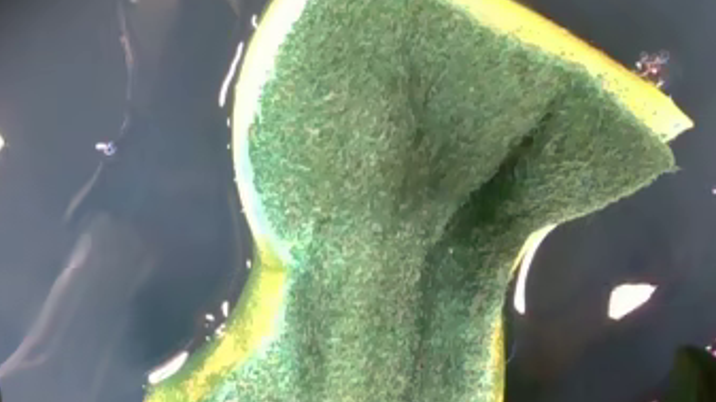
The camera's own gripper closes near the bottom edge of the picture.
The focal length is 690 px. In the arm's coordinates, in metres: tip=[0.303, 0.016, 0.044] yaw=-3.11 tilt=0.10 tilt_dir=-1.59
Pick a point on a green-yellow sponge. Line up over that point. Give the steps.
Green-yellow sponge: at (417, 226)
Spot straight below the gripper: (323, 293)
Offset right in the image ≈ 0.015 m
Offset up in the image ≈ 0.013 m
Image right, in the arm's axes = (cos(yaw), sin(yaw)) = (cos(-3.11), sin(-3.11)) = (-1.000, -0.032)
Image up, in the arm's axes = (-sin(yaw), cos(yaw)) = (0.032, -1.000)
Move = offset right × image right + offset up × image up = 0.015 × (-1.000, -0.032) + 0.013 × (0.032, -1.000) = (-0.015, -0.013) m
Goal = tip + move = (0.303, 0.016) + (-0.015, -0.013) = (0.288, 0.003) m
Length of the move = √((-0.015)² + (-0.013)²) = 0.01985 m
Lined up before moving (within 0.02 m)? 0.01985 < 0.02, so yes
